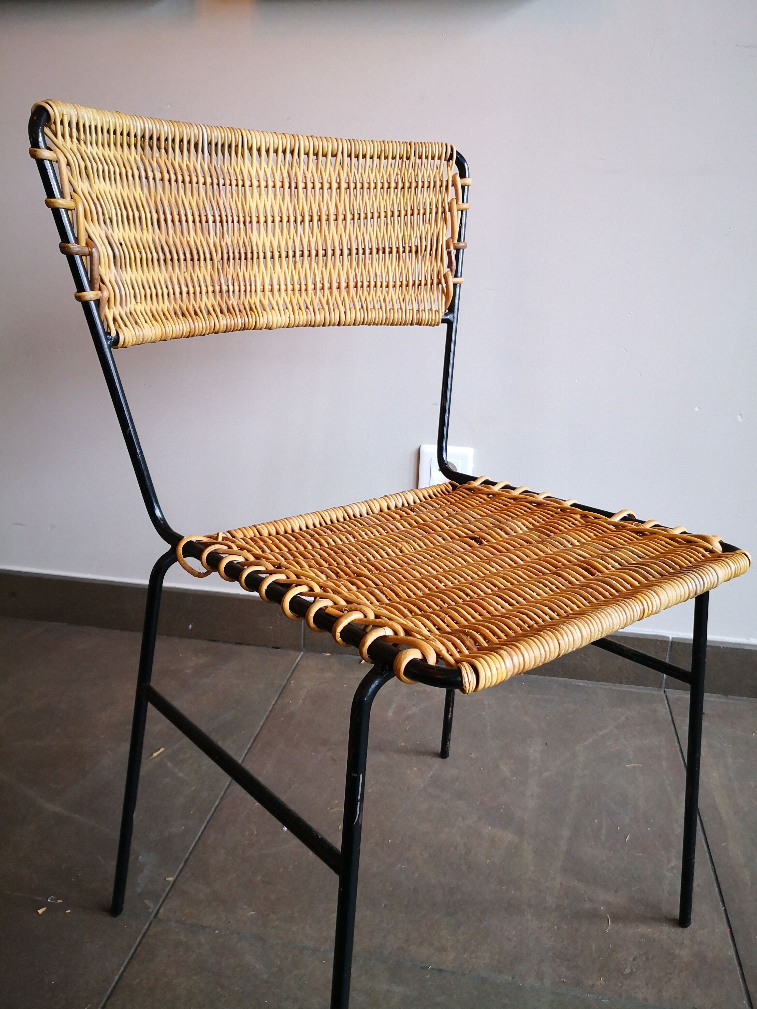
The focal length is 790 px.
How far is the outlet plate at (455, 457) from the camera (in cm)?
122.0
